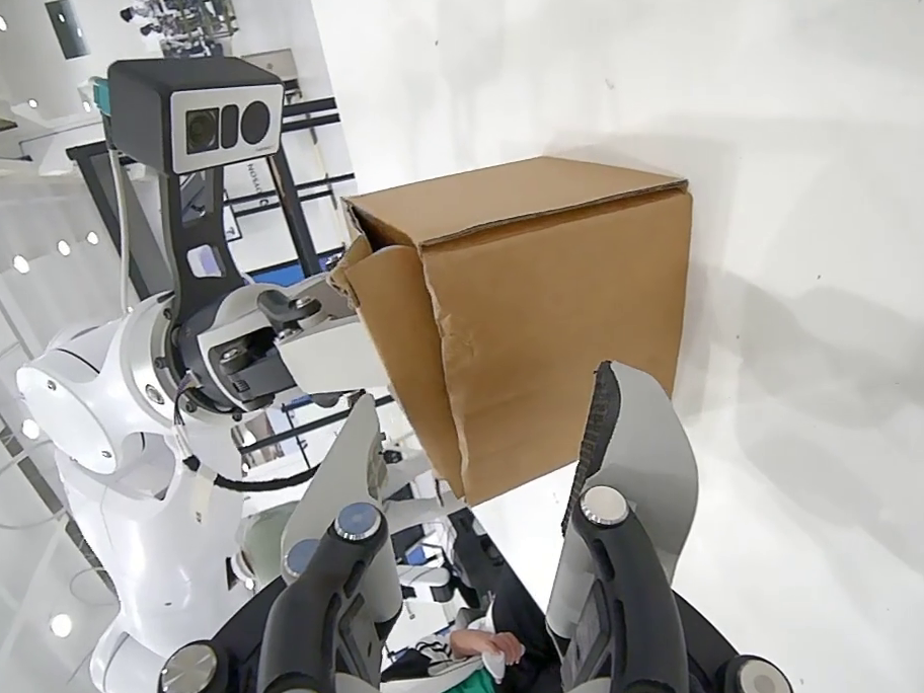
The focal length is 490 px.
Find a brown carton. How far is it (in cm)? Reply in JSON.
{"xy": [490, 286], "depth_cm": 12.0}
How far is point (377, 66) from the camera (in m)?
0.327
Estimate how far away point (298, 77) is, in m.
3.415
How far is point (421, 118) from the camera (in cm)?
28.9
